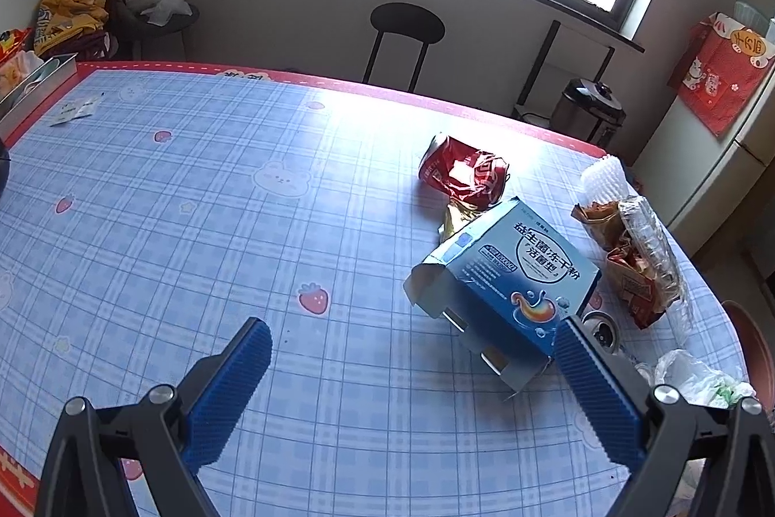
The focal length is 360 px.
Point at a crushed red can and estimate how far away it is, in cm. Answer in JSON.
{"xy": [469, 174], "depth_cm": 41.0}
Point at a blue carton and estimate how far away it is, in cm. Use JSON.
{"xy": [507, 276], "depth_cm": 28.9}
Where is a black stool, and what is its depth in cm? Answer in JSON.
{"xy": [402, 19], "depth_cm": 100.0}
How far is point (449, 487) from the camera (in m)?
0.198
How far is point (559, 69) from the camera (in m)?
1.384
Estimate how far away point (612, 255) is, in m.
0.345
